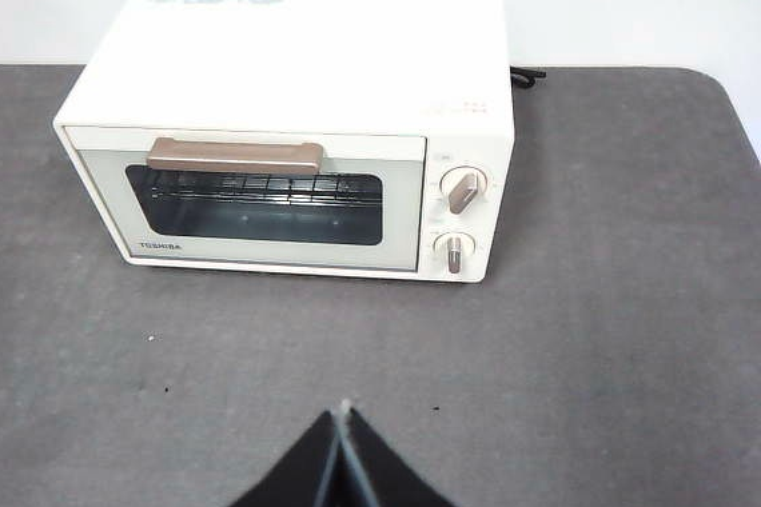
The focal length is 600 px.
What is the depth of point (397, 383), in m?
0.555
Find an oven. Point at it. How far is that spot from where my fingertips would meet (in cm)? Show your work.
Where the fingertips would meet: at (343, 423), depth ≈ 13.4 cm
Oven: at (293, 148), depth ≈ 46.2 cm
Ahead = object depth - fingertip depth = 46.2 - 13.4 = 32.8 cm
Right of the fingertips ≈ -3.9 cm
Down from the fingertips ≈ -14.8 cm
Total distance = √(ahead² + right² + down²) = √(32.8² + (-3.9)² + (-14.8)²) = 36.2 cm
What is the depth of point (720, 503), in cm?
48.4
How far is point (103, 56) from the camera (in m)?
0.517
